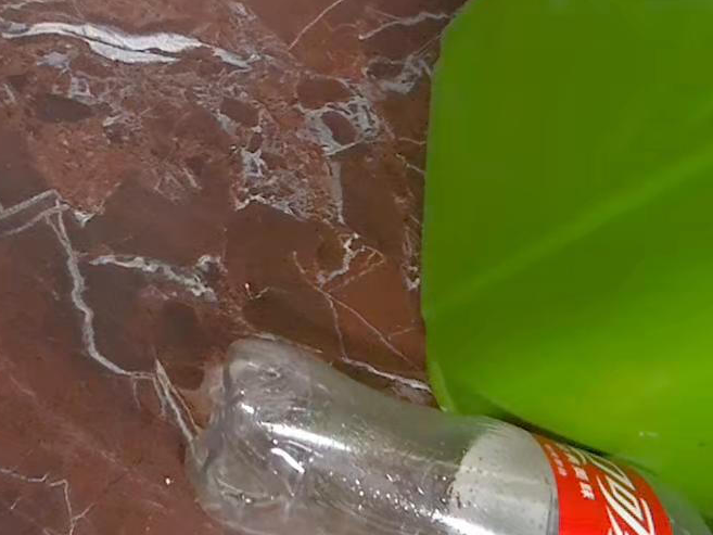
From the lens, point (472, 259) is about 0.327 meters away.
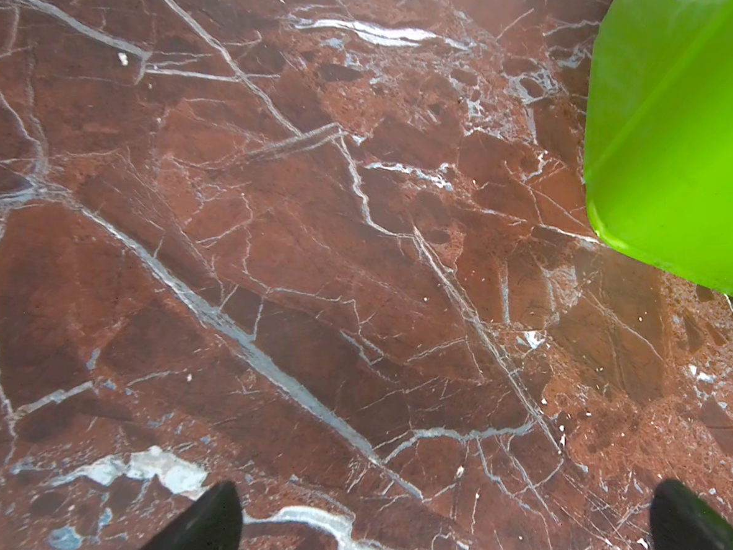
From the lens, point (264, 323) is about 0.220 meters away.
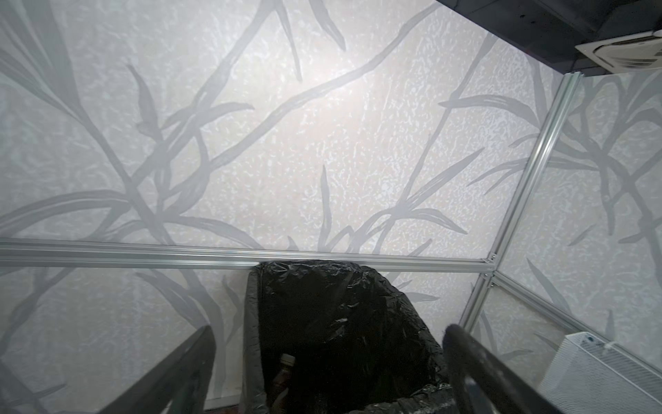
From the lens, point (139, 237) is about 0.434 meters away.
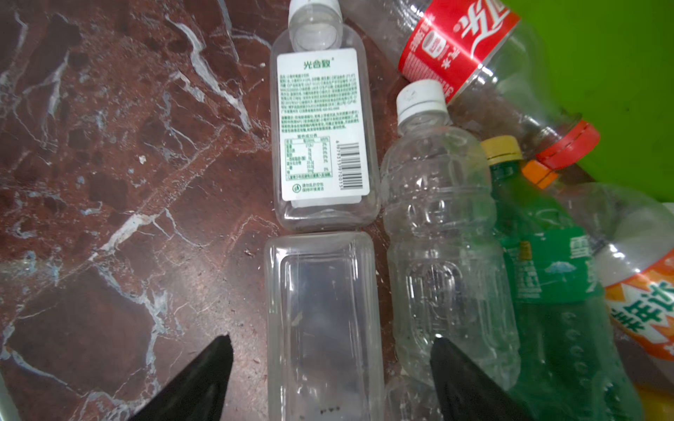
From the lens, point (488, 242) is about 0.121 meters away.
